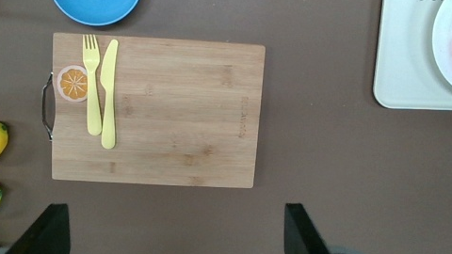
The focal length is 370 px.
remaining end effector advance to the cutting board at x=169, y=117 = 41.9 centimeters.
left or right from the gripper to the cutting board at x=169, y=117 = Left.
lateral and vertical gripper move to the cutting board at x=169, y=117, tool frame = Left: 4.0 centimeters, down: 4.4 centimeters.
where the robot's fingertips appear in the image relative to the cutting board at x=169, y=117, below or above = Below.
